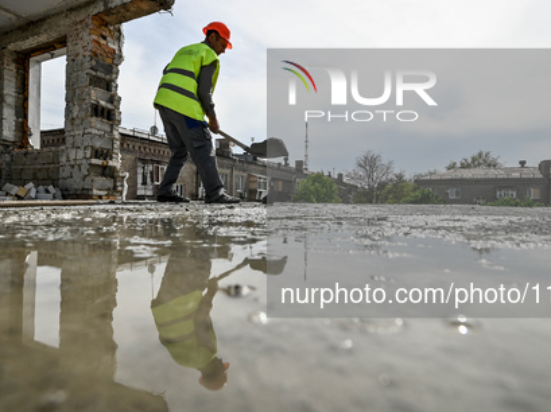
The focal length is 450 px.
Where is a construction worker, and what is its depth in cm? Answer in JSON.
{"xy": [191, 113], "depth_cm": 369.6}
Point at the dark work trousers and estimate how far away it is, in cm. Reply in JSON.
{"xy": [193, 147], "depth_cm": 374.5}
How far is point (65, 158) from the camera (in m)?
4.840
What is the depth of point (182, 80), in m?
3.683
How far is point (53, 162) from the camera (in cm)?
497.2
